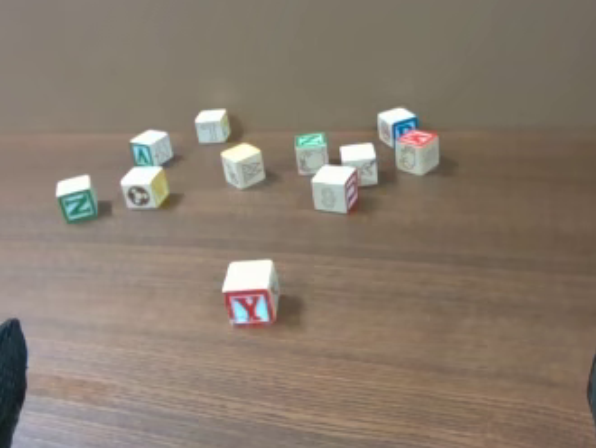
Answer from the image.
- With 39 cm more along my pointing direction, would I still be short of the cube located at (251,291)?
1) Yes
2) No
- 2
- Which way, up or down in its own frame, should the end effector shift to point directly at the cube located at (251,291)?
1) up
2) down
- 2
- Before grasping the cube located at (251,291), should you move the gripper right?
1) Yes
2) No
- 2
